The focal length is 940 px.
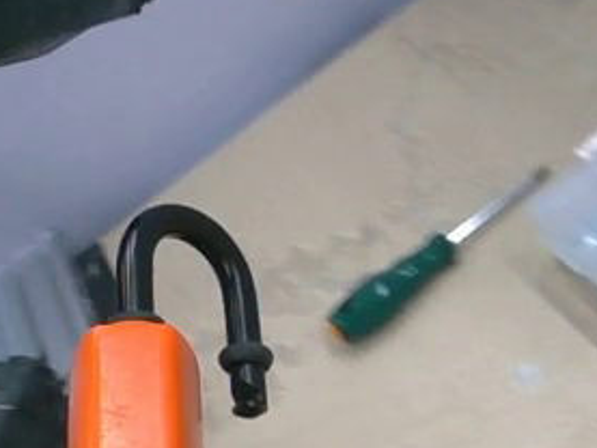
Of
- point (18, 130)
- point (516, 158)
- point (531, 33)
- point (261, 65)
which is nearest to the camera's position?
point (516, 158)

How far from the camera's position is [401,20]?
755 millimetres

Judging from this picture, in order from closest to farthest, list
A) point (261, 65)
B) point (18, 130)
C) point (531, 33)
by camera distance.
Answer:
point (531, 33) < point (18, 130) < point (261, 65)

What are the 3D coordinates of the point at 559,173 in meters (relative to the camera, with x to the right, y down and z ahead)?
(0.151, -0.028, 0.588)

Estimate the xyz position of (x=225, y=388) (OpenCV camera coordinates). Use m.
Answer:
(-0.048, 0.107, 0.599)

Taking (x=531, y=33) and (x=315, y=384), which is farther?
(x=531, y=33)

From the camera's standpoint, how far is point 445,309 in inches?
22.16

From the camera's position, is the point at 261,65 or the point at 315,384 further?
the point at 261,65

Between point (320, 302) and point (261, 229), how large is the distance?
0.093 m

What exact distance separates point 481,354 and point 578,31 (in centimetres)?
24.8

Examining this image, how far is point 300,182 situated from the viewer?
2.267 feet

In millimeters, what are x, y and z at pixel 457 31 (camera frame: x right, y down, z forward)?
(111, -137, 714)

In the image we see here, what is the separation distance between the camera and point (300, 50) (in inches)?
31.25

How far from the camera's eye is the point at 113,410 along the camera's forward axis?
12.0 cm

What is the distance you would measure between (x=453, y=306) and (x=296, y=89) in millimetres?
314

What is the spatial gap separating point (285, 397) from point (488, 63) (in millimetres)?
275

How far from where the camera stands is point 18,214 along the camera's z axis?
0.767 meters

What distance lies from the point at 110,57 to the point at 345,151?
19.8cm

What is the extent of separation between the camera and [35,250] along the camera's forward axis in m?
0.781

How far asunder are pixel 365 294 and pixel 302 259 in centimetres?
8.8

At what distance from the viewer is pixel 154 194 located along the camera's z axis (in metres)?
0.812

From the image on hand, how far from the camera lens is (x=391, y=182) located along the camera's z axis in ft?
2.128
